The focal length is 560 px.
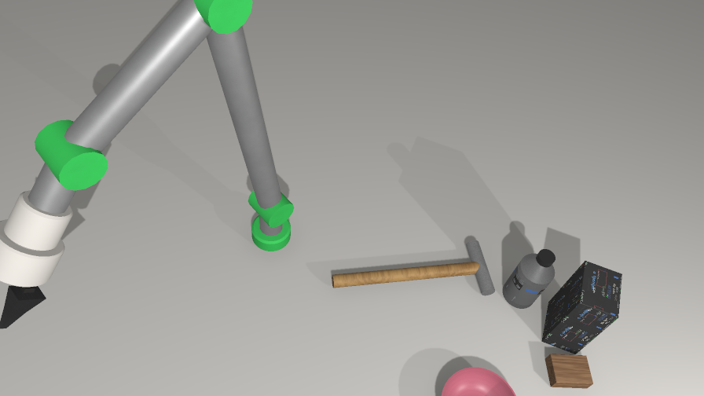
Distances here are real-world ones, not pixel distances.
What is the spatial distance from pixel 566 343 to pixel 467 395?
0.213 meters

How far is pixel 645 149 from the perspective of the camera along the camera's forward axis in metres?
1.383

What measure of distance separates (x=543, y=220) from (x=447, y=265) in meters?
0.271

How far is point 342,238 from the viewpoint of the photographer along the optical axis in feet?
3.718

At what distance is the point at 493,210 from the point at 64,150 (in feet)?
2.825

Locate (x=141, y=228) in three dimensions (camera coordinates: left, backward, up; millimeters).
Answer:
(409, -1096, -59)

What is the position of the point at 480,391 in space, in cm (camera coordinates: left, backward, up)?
(-22.2, -97.3, -33.5)

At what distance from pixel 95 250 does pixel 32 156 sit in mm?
280

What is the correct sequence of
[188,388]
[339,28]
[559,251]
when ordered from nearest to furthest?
[188,388] → [559,251] → [339,28]

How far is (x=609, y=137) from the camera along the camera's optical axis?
139.4 cm

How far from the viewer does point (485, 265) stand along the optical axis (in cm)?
110.4

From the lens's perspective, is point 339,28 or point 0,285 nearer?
point 0,285

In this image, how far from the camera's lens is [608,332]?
3.524 ft

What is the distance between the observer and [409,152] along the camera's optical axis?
4.239ft

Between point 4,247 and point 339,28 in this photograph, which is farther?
point 339,28

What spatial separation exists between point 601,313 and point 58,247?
2.666 ft

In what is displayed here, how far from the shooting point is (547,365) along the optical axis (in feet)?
3.332

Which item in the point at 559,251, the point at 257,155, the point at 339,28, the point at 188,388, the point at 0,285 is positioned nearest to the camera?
the point at 257,155

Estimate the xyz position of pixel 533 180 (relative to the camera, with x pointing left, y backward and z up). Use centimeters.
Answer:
(-41.3, -128.3, 4.0)

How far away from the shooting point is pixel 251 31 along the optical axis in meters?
1.482

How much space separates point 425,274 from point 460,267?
2.81 inches

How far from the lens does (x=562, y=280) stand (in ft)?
3.712
